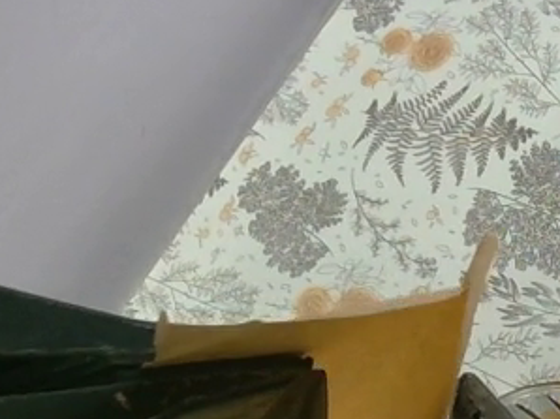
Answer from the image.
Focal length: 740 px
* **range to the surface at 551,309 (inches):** 18
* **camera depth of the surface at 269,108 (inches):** 28
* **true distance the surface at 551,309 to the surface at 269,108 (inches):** 14
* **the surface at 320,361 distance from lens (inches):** 6
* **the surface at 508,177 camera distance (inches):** 21
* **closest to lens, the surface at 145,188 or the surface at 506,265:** surface at 506,265
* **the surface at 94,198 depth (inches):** 28
